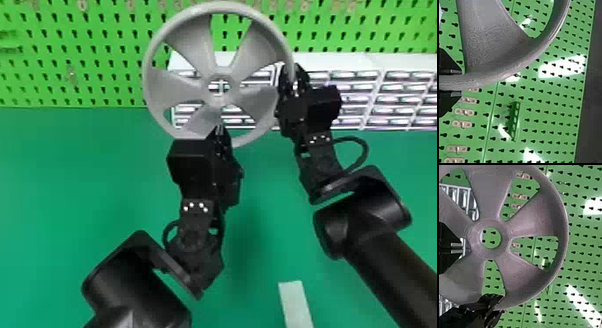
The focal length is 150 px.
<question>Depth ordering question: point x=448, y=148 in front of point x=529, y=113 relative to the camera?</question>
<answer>Yes.</answer>
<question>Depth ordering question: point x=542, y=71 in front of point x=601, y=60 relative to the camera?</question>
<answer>Yes.</answer>
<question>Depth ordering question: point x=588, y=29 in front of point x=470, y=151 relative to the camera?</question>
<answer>No.</answer>
